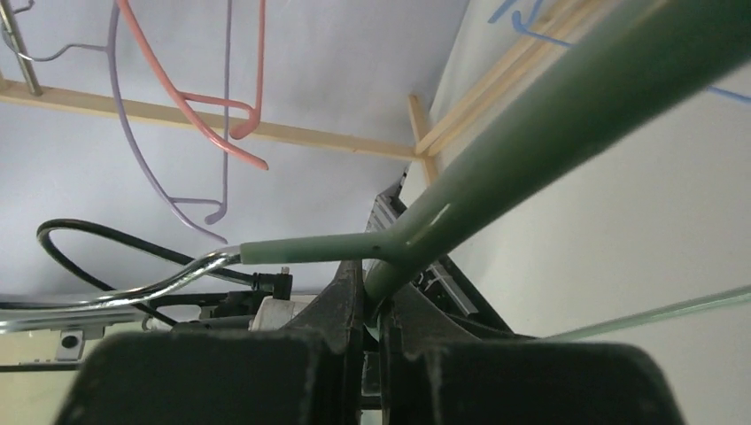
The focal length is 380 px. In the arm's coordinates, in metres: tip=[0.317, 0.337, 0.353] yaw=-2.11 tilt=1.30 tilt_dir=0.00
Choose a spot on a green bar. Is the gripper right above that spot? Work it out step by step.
Green bar: pixel (666, 44)
Going straight down, the gripper lands at: (742, 250)
Offset right in the image ≈ 0.113 m (measured in the arm's xy plane; from this camera angle, the point appears left of the landing spot)
Offset up in the image ≈ 0.025 m
Image right, in the arm's axes = (cos(yaw), sin(yaw)) = (cos(-2.11), sin(-2.11)) = (-0.513, -0.858)
Image up, in the arm's axes = (-sin(yaw), cos(yaw)) = (0.858, -0.513)
Move = offset right × image right + offset up × image up = 0.113 × (-0.513, -0.858) + 0.025 × (0.858, -0.513) = (-0.037, -0.110) m
New position = tip + move = (0.317, 0.337) + (-0.037, -0.110) = (0.280, 0.227) m
Distance to move = √((-0.037)² + (-0.110)²) = 0.116 m
Lined up (within 0.02 m)? 0.116 ≥ 0.02, so no
